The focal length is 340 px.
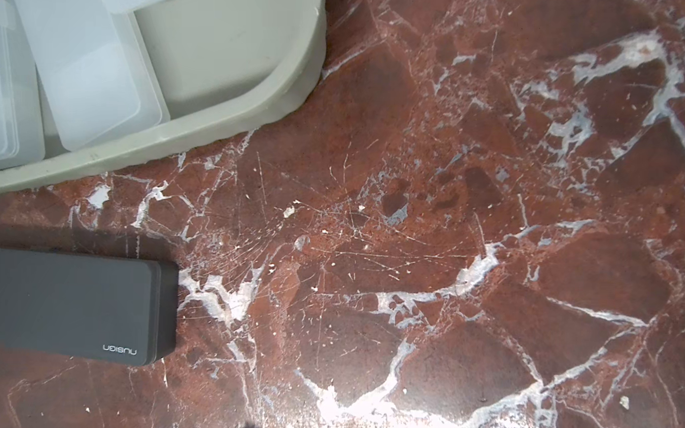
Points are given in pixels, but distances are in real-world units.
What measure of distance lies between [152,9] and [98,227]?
0.16 m

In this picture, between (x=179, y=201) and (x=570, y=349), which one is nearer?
(x=570, y=349)

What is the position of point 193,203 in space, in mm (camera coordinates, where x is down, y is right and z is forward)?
(-5, -108, 267)

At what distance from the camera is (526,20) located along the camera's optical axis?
211 millimetres

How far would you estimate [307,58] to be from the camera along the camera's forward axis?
0.18m

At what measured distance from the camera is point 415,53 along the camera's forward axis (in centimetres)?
23.0

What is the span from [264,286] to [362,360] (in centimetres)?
8.5

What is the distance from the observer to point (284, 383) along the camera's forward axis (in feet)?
0.78

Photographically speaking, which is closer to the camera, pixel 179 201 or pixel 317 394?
pixel 317 394

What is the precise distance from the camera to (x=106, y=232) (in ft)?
0.94

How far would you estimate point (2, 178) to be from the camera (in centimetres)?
22.9

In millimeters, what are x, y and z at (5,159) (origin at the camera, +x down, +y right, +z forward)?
(-35, -250, 290)

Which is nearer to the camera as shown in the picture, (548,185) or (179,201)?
(548,185)

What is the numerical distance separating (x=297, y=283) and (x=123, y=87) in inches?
6.65

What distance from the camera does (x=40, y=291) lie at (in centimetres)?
26.6

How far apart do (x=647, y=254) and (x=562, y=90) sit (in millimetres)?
106

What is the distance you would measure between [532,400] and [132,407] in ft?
0.97

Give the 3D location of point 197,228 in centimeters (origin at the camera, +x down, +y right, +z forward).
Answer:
(1.2, -10.5, 26.5)

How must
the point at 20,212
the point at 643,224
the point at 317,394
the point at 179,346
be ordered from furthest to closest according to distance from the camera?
the point at 20,212
the point at 179,346
the point at 317,394
the point at 643,224

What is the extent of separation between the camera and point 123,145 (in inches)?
8.18

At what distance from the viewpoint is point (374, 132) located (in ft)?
0.77

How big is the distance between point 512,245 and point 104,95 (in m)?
0.29

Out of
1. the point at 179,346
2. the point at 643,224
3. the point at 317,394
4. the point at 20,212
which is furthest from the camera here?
the point at 20,212
